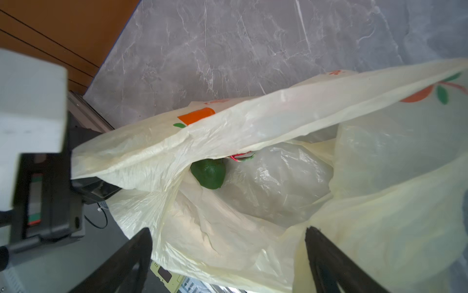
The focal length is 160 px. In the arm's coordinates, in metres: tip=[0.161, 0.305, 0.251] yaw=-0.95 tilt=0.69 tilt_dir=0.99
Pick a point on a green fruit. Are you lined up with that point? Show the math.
Green fruit: at (208, 170)
Going straight down, the gripper lands at: (261, 190)
Error right in the image: about -0.090 m
Error up in the image: about 0.036 m
Image right, in the arm's axes = (cos(yaw), sin(yaw)) = (cos(-0.95), sin(-0.95)) = (0.582, -0.813)
Image up, in the arm's axes = (-sin(yaw), cos(yaw)) = (0.813, 0.582)
Move = error right * image right + error up * image up = -0.090 * (0.582, -0.813) + 0.036 * (0.813, 0.582) = (-0.023, 0.094) m
New position = tip + move = (0.161, 0.305) + (-0.023, 0.094) = (0.138, 0.399) m
Distance to move = sqrt((-0.023)^2 + 0.094^2) = 0.097 m
Lined up (within 0.02 m)? 0.097 >= 0.02, so no
